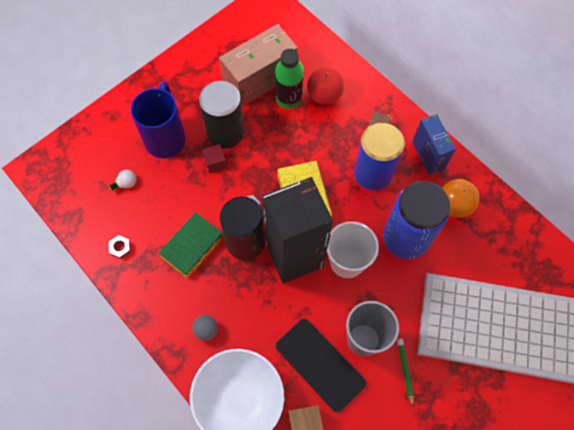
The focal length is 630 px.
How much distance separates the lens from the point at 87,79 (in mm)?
2036

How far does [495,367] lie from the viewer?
96.8 cm

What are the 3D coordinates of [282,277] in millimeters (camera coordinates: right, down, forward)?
(-7, 99, 993)

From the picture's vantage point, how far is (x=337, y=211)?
1.073 metres

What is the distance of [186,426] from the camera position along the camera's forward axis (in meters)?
1.647

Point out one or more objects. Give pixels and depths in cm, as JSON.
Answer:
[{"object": "bulb", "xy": [124, 180], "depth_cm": 106.0}, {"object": "jar", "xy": [416, 219], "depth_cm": 90.8}, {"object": "keyboard", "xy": [523, 332], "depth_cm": 98.4}, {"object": "box", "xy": [255, 63], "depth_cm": 108.5}]

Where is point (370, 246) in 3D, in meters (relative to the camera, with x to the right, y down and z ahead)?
(0.129, 0.049, 0.992)

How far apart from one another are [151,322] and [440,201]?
0.483m

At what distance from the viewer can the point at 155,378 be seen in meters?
1.691

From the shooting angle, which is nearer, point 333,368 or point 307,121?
point 333,368

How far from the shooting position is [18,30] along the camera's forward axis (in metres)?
2.107

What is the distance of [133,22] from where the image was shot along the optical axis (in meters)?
2.119

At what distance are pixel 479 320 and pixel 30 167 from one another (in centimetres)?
79.9

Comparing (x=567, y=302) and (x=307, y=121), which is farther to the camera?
(x=307, y=121)

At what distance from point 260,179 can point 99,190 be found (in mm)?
282

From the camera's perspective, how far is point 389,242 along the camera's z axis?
3.349 feet

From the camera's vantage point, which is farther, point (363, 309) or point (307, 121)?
point (307, 121)

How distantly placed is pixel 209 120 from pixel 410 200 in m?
0.349
